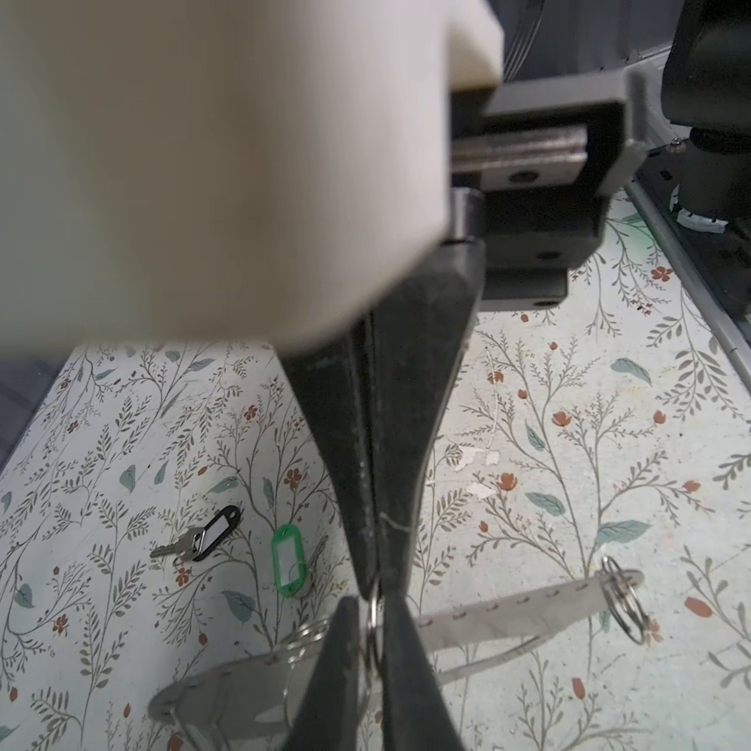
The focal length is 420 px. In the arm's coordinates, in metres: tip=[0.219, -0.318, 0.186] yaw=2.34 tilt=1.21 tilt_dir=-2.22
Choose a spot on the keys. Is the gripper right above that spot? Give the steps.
Keys: at (173, 549)
Going straight down, the gripper lands at: (492, 699)
Error right in the picture ~ -0.231 m
Error up in the picture ~ 0.102 m
Picture right, in the arm's axes = (cos(yaw), sin(yaw)) = (cos(2.34), sin(2.34)) = (-0.696, 0.718)
Picture up, in the arm's axes = (-sin(yaw), cos(yaw)) = (-0.718, -0.696)
Move = error right * picture right + error up * picture up = -0.231 * (-0.696, 0.718) + 0.102 * (-0.718, -0.696) = (0.088, -0.237) m
Target = tip + move = (0.219, -0.318) + (0.088, -0.237) = (0.307, -0.555) m
Distance to move = sqrt(0.088**2 + (-0.237)**2) = 0.253 m
Lined up (within 0.02 m)? 0.253 >= 0.02, so no
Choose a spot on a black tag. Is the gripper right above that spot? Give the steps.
Black tag: at (214, 528)
Going straight down, the gripper lands at: (492, 699)
Error right in the picture ~ -0.196 m
Error up in the picture ~ 0.113 m
Picture right, in the arm's axes = (cos(yaw), sin(yaw)) = (cos(2.34), sin(2.34)) = (-0.696, 0.718)
Picture up, in the arm's axes = (-sin(yaw), cos(yaw)) = (-0.718, -0.696)
Move = error right * picture right + error up * picture up = -0.196 * (-0.696, 0.718) + 0.113 * (-0.718, -0.696) = (0.055, -0.219) m
Target = tip + move = (0.219, -0.318) + (0.055, -0.219) = (0.274, -0.537) m
Distance to move = sqrt(0.055**2 + (-0.219)**2) = 0.226 m
Lined up (within 0.02 m)? 0.226 >= 0.02, so no
